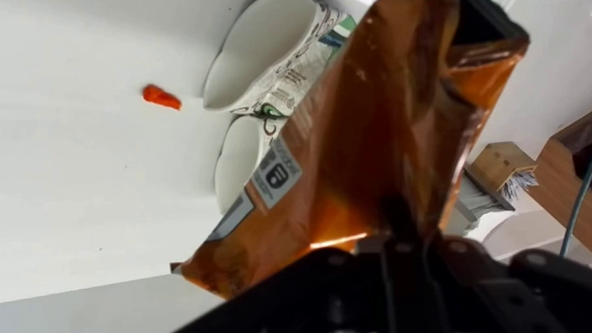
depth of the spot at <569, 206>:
94.3 cm
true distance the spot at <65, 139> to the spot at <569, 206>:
94.8 cm
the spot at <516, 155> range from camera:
77.4 cm
